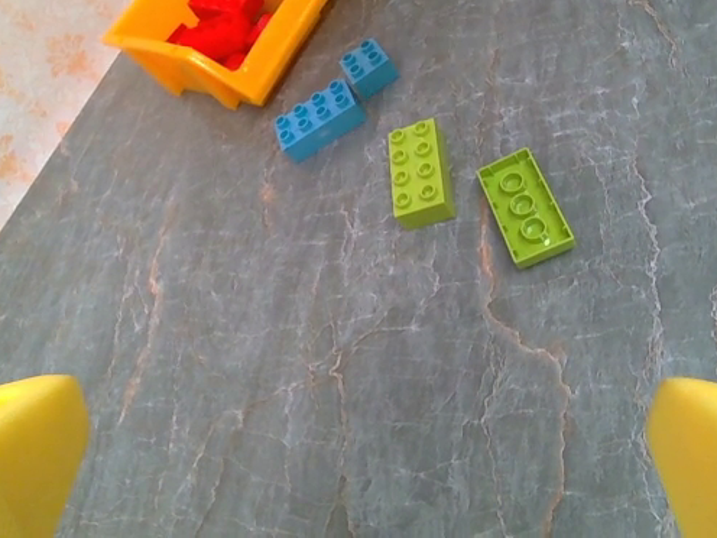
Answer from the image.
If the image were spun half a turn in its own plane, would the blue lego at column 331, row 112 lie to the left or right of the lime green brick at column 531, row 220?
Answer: right
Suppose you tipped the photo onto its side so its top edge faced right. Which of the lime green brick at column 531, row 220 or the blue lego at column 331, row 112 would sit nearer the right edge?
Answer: the blue lego
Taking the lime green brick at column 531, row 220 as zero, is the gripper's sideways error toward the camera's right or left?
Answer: left
